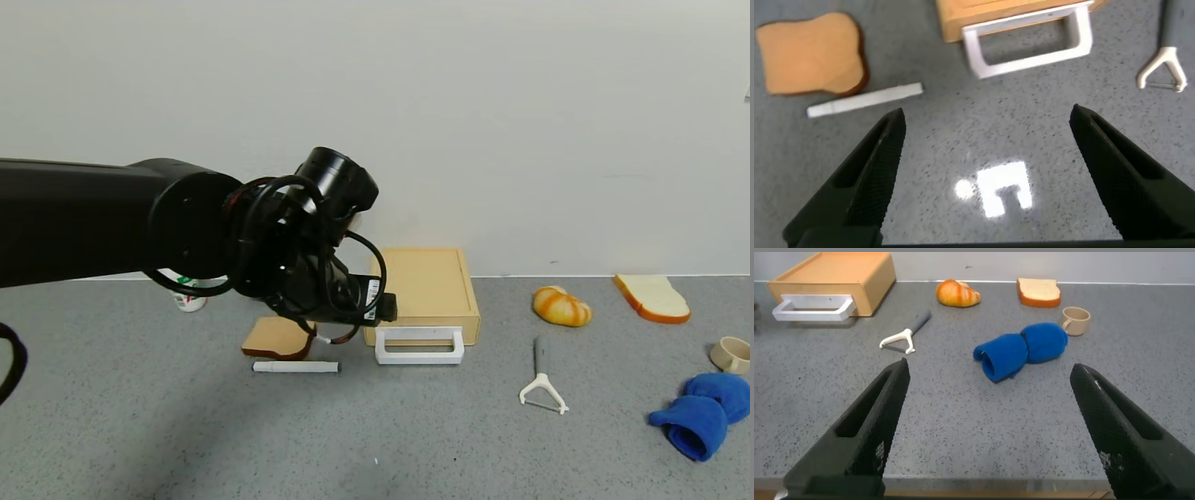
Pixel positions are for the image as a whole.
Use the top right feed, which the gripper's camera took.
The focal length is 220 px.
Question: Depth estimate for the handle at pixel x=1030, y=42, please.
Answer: about 11.6 inches

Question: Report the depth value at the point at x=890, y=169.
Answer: about 3.8 inches

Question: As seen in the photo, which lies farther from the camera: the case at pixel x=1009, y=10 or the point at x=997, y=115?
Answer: the point at x=997, y=115

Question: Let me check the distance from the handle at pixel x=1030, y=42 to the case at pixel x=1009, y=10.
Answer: about 3.4 inches

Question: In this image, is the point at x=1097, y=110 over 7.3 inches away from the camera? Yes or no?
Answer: yes

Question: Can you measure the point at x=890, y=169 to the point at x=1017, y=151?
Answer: about 9.1 inches

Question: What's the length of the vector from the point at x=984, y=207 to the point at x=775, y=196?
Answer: about 10.8 inches

